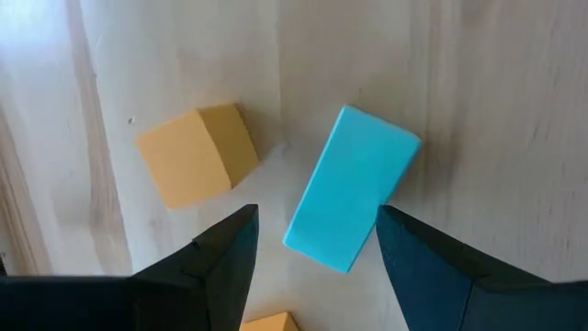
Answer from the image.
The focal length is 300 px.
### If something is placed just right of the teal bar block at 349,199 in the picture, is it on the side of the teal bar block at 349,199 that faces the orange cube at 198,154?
no

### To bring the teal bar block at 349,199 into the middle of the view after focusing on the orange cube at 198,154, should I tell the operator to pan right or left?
right

